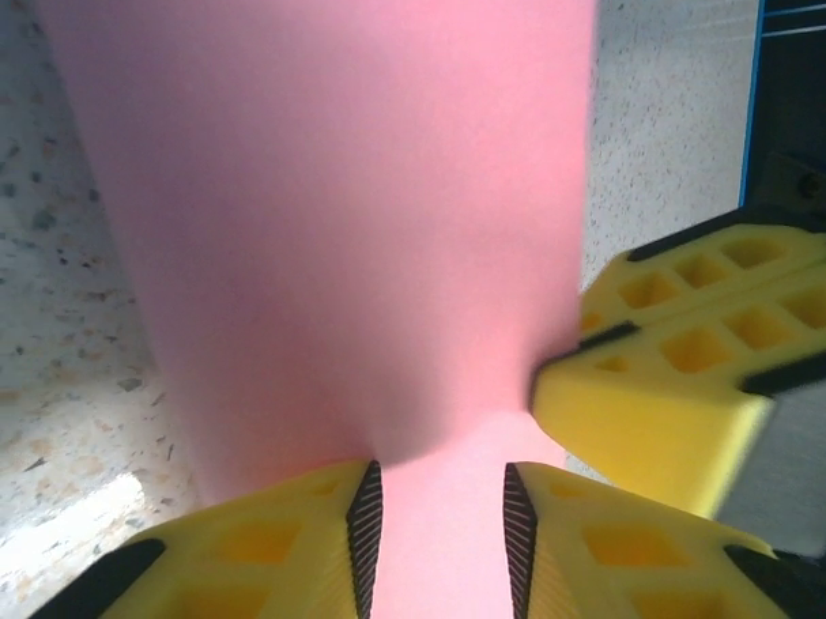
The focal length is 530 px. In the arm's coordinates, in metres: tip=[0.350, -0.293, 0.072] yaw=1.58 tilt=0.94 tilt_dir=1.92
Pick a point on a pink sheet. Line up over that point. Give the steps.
Pink sheet: pixel (336, 153)
Where the gripper would land: (394, 465)
Gap right in the picture ≈ -0.011 m
Gap up in the picture ≈ 0.056 m
Picture right, in the arm's axes = (cos(yaw), sin(yaw)) = (cos(1.58), sin(1.58)) = (-0.009, 1.000)
Picture up, in the arm's axes = (-sin(yaw), cos(yaw)) = (-1.000, -0.009)
Move = gap right × picture right + gap up × picture up = -0.011 × (-0.009, 1.000) + 0.056 × (-1.000, -0.009) = (-0.056, -0.012) m
New position = tip + move = (0.350, -0.293) + (-0.056, -0.012) = (0.294, -0.305) m
Distance to move = √((-0.056)² + (-0.012)²) = 0.057 m
Lined up to begin with (within 0.02 m)? 0.057 ≥ 0.02, so no
